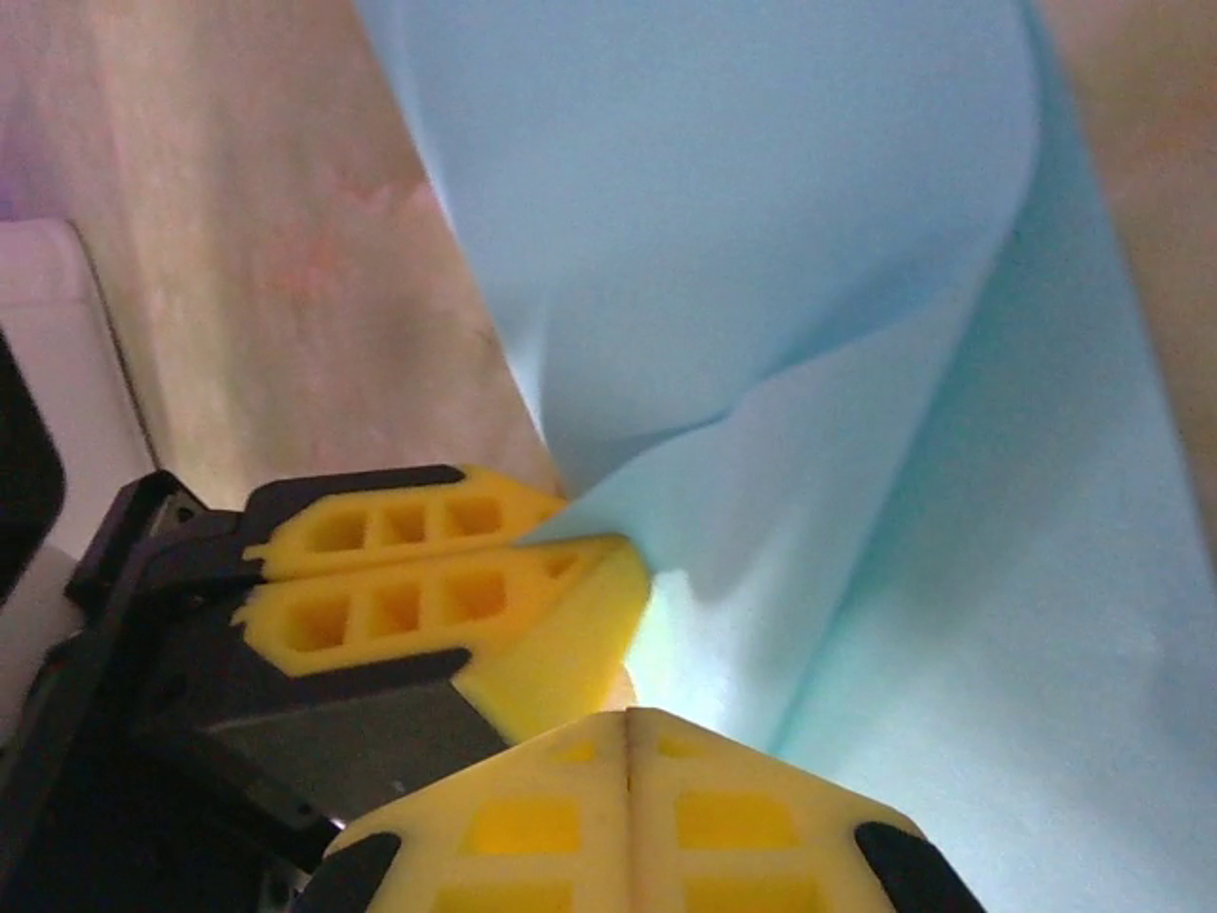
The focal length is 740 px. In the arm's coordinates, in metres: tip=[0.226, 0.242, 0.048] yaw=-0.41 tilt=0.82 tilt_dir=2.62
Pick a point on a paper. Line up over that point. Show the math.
Paper: pixel (736, 217)
Where the gripper would land: (786, 636)
Error right in the image ≈ -0.012 m
Error up in the image ≈ 0.061 m
Image right, in the arm's axes = (cos(yaw), sin(yaw)) = (cos(-0.41), sin(-0.41)) = (0.917, -0.399)
Image up, in the arm's axes = (-sin(yaw), cos(yaw)) = (0.399, 0.917)
Move = error right × image right + error up × image up = -0.012 × (0.917, -0.399) + 0.061 × (0.399, 0.917) = (0.013, 0.061) m
Goal = tip + move = (0.226, 0.242) + (0.013, 0.061) = (0.239, 0.303) m
Length of the move = √(0.013² + 0.061²) = 0.062 m
Lined up already (within 0.02 m)? 0.062 ≥ 0.02, so no
